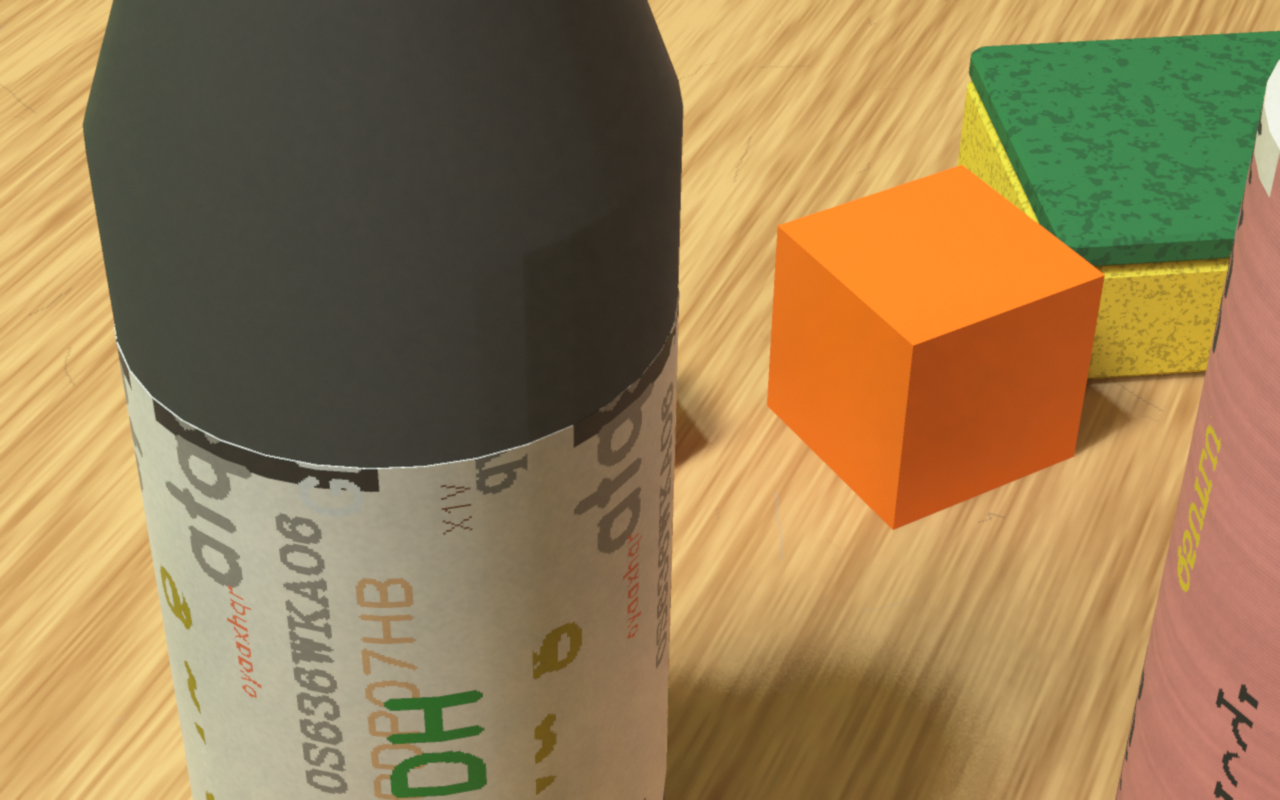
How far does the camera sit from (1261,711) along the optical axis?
10.62 inches

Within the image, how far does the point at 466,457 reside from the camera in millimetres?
217

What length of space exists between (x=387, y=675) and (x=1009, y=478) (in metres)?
0.184

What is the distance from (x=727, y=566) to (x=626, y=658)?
126 mm

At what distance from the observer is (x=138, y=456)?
23.9 cm

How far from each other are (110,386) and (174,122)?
0.217m

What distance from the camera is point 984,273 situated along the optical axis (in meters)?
0.374

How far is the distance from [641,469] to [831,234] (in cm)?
15.5

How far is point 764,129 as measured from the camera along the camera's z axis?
19.10 inches

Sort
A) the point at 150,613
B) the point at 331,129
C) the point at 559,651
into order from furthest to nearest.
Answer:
the point at 150,613, the point at 559,651, the point at 331,129

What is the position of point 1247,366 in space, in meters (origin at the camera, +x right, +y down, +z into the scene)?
(0.069, -0.004, 0.254)

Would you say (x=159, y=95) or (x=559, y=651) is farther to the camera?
(x=559, y=651)

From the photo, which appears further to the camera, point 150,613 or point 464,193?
point 150,613

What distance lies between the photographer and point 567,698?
24.5cm

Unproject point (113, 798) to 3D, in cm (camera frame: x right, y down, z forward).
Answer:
(-7.9, 5.9, 33.4)

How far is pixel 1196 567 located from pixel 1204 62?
197mm

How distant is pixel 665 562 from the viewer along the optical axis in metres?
0.255

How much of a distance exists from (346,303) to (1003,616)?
0.189 meters

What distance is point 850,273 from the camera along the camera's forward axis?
1.227 ft

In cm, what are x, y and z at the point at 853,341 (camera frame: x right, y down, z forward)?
(3.6, -1.0, 37.5)

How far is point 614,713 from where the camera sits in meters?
0.253

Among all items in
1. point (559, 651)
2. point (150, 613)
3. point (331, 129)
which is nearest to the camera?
point (331, 129)
